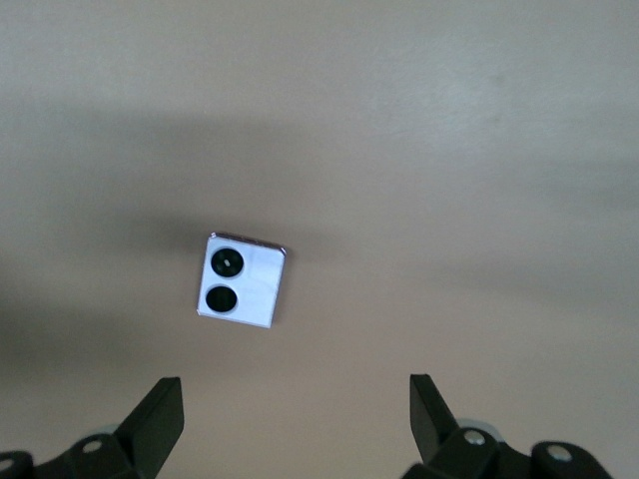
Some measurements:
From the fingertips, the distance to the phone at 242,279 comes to 22.5 cm.
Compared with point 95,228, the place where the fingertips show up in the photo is lower.
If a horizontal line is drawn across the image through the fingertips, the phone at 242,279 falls above it.
